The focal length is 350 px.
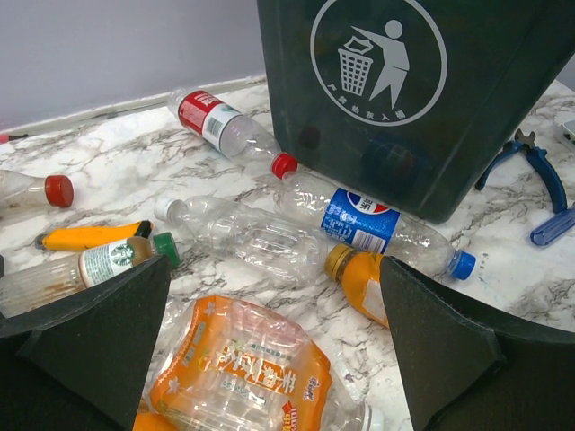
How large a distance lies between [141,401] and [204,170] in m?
0.30

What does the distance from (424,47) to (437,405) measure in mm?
274

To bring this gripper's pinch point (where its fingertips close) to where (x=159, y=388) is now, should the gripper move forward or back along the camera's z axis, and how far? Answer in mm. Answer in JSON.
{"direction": "forward", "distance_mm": 125}

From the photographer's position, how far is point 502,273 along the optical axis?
408 mm

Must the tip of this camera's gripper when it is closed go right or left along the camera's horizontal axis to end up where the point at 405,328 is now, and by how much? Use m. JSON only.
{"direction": "right", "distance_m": 0.045}

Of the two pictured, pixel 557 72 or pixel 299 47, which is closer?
pixel 557 72

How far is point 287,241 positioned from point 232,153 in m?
0.16

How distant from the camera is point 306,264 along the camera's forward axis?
381mm

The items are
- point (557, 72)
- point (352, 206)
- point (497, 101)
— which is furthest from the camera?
point (352, 206)

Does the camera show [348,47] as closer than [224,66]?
Yes

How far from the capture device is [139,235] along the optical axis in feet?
1.33

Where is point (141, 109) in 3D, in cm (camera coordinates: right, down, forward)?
(-25.2, -18.6, 59.3)

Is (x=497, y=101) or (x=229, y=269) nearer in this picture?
(x=497, y=101)

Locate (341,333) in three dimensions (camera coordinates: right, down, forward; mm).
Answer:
(54, 119, 367)

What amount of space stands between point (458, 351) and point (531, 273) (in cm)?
40.9

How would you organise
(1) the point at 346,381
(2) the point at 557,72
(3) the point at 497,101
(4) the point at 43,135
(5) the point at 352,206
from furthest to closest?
(4) the point at 43,135, (5) the point at 352,206, (1) the point at 346,381, (3) the point at 497,101, (2) the point at 557,72

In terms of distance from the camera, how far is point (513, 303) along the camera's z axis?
0.39 meters

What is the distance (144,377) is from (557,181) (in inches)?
21.60

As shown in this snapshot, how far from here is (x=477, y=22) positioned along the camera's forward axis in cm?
24.8

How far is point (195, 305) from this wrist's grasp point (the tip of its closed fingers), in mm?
195

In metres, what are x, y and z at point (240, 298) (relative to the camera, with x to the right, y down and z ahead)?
(-0.055, 0.087, 0.389)

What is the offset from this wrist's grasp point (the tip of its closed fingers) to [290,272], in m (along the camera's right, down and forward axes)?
(0.007, 0.039, 0.238)

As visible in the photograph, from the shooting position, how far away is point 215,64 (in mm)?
622

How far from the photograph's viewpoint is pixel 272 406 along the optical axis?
0.951ft

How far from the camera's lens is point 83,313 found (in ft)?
0.28

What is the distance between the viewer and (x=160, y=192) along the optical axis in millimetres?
479

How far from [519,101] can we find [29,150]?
2.070 ft
